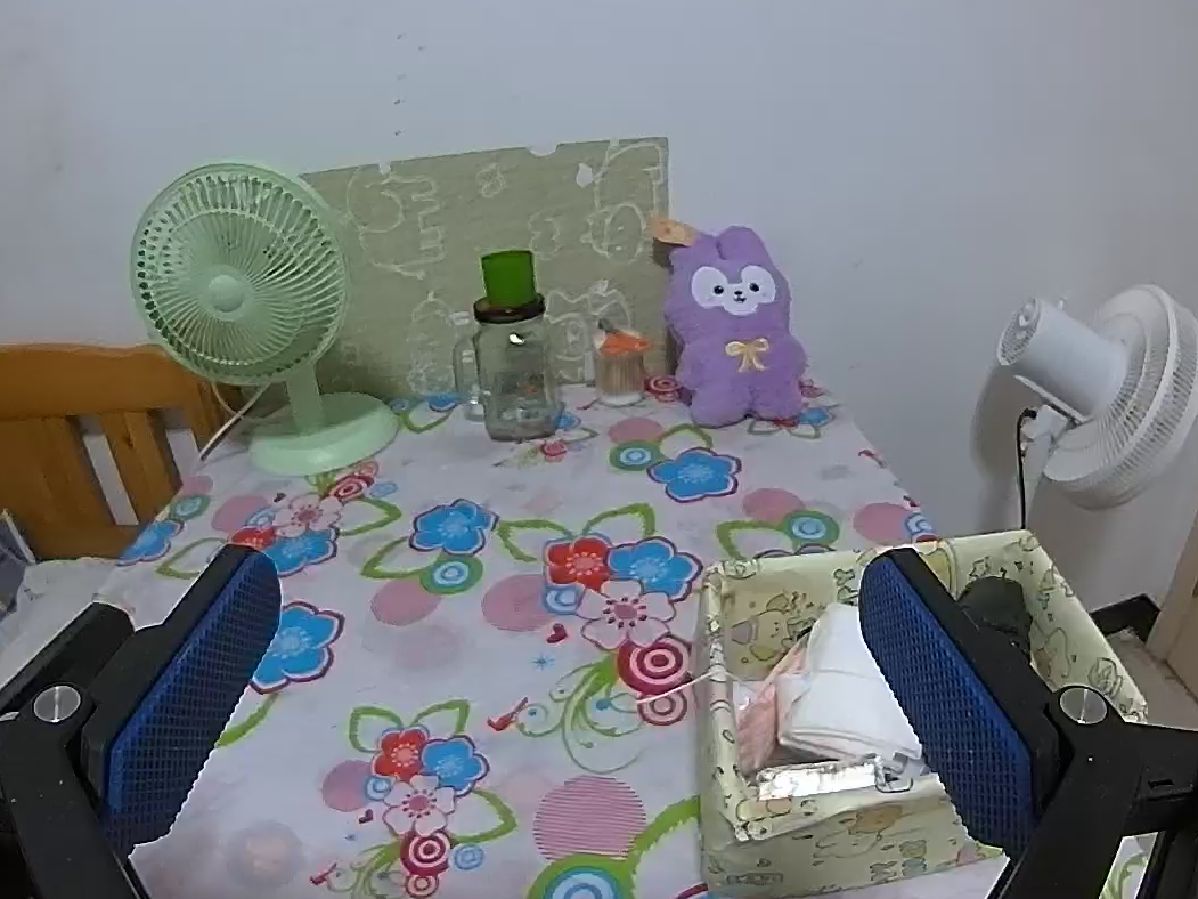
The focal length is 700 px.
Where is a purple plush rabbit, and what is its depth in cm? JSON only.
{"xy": [728, 299], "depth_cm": 71.3}
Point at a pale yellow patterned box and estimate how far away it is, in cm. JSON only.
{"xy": [848, 835], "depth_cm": 20.8}
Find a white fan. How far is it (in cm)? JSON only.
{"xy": [1121, 381], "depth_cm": 63.6}
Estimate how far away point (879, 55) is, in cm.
71.5
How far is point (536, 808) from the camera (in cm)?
31.3
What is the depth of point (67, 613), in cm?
56.3
